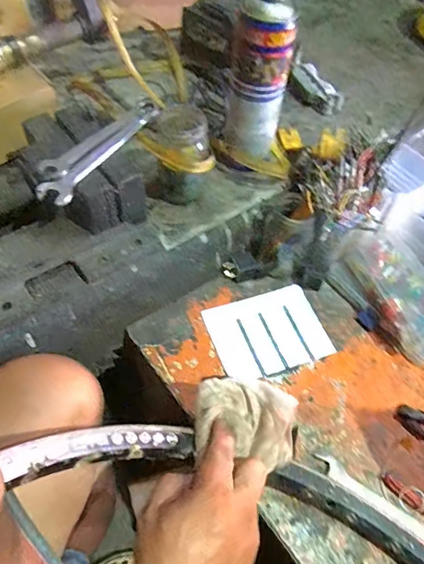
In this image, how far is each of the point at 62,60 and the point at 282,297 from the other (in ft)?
1.690

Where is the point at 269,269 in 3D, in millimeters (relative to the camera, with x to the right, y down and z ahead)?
(79, -14, 631)

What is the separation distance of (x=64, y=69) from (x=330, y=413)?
26.08 inches

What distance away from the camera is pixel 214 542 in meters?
0.322

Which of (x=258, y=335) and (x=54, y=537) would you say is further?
(x=258, y=335)

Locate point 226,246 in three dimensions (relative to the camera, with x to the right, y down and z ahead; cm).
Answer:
(2.0, -4.4, 60.6)

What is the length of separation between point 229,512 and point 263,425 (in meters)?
0.095

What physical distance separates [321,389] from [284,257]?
0.586ft

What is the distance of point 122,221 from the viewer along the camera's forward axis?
1.748 ft

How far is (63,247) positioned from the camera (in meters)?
0.505

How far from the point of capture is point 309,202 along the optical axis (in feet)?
1.777

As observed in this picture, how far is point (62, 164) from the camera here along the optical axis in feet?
1.612

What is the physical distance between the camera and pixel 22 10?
0.797m

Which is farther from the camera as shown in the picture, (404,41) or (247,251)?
(404,41)

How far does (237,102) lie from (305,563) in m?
0.507

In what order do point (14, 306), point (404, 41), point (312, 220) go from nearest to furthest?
point (14, 306)
point (312, 220)
point (404, 41)

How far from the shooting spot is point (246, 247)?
2.026 feet

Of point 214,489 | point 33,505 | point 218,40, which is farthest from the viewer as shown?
point 218,40

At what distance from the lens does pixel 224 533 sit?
1.076 ft

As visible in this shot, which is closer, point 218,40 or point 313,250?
point 313,250

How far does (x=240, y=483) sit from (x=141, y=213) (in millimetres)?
318

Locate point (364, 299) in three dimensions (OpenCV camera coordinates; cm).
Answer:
(19.8, 2.5, 59.4)

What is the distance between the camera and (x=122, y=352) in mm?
603
